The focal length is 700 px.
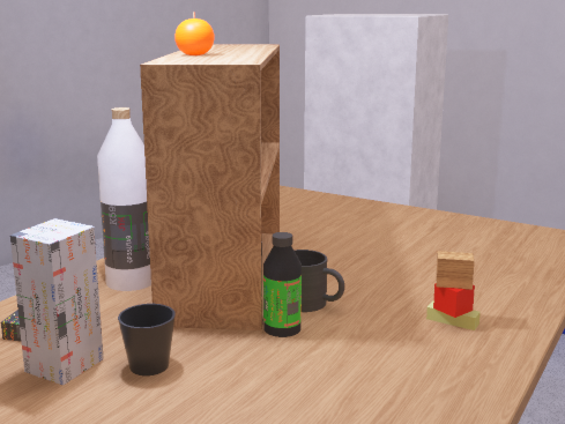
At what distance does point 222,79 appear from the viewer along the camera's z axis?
957mm

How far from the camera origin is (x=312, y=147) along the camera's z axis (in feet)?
8.64

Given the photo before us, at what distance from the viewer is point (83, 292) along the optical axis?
920 millimetres

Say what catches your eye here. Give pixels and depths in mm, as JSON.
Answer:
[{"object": "block", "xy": [459, 321], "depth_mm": 1083}, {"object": "bottle", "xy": [282, 289], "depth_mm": 1024}]

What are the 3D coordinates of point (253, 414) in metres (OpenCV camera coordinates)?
(-0.035, 0.245, 0.855)

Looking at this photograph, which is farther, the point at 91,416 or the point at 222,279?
the point at 222,279

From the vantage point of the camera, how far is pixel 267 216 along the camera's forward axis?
4.790ft

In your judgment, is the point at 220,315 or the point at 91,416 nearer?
the point at 91,416

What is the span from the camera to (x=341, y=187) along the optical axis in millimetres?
2615

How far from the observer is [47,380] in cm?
92.2

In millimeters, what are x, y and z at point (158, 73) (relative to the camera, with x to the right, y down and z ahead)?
(-172, -193, 960)

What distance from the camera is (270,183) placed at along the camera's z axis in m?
1.44

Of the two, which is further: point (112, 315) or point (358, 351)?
point (112, 315)

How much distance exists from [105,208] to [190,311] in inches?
9.72

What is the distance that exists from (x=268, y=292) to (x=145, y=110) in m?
0.32

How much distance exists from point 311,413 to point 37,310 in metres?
0.37

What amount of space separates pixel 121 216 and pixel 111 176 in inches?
2.80

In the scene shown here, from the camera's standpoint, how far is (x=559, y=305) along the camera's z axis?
1.16m
